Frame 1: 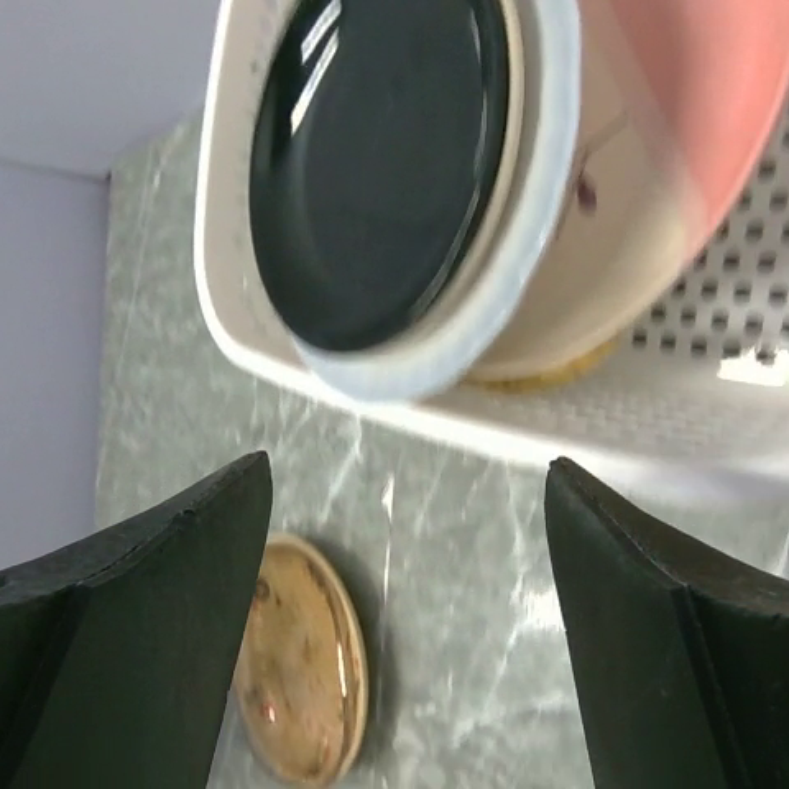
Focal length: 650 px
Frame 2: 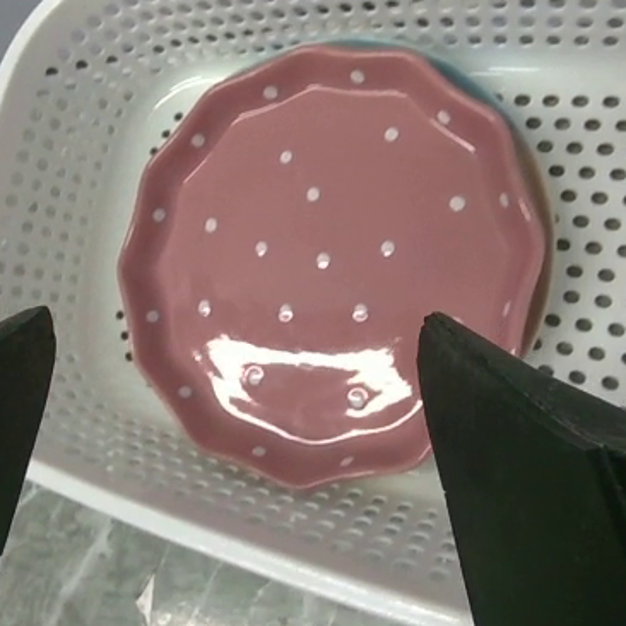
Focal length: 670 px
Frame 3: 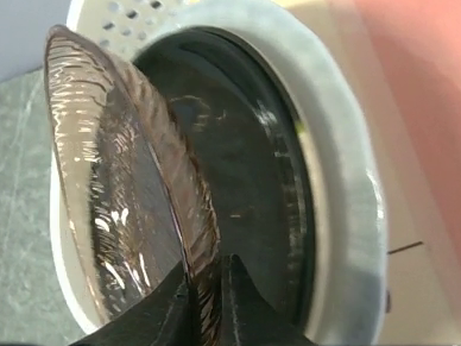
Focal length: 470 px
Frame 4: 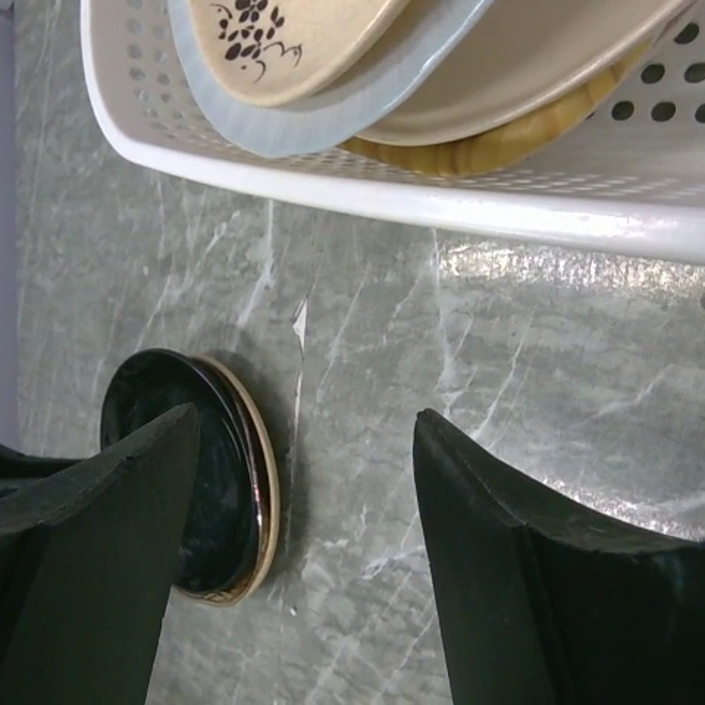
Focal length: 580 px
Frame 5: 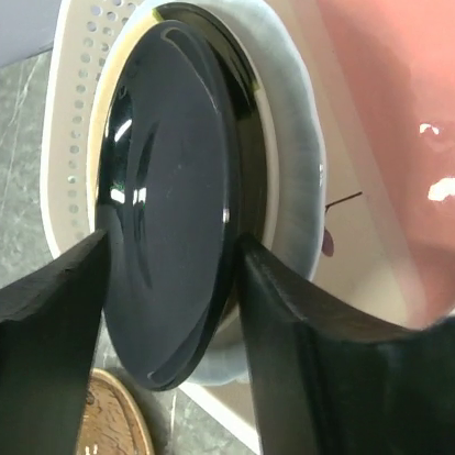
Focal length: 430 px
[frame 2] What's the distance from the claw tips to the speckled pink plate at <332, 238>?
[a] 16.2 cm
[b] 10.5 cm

a

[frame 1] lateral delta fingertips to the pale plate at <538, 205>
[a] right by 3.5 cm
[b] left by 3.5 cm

a

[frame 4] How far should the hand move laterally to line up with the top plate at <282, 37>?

left by 0.7 cm

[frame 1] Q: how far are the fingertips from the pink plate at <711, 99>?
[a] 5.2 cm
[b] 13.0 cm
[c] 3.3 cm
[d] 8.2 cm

b

